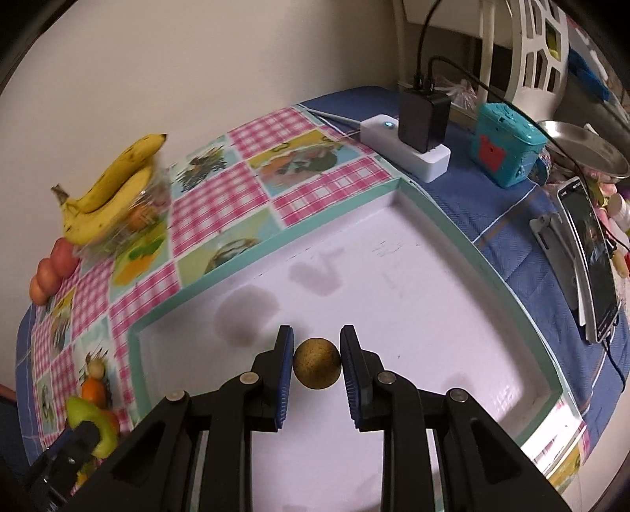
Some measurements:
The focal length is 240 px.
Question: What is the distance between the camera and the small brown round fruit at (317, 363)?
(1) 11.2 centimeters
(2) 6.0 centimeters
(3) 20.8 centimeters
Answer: (1) 11.2 centimeters

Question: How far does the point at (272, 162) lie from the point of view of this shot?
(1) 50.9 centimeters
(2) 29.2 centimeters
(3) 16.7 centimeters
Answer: (2) 29.2 centimeters

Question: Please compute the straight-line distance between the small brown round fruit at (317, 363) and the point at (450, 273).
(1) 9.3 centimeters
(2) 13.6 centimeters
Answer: (2) 13.6 centimeters

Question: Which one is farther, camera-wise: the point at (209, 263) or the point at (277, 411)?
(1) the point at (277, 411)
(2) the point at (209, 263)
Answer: (2) the point at (209, 263)

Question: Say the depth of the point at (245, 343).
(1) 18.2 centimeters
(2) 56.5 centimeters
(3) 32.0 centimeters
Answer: (1) 18.2 centimeters

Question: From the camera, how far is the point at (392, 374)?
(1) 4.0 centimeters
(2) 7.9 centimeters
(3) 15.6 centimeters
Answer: (2) 7.9 centimeters

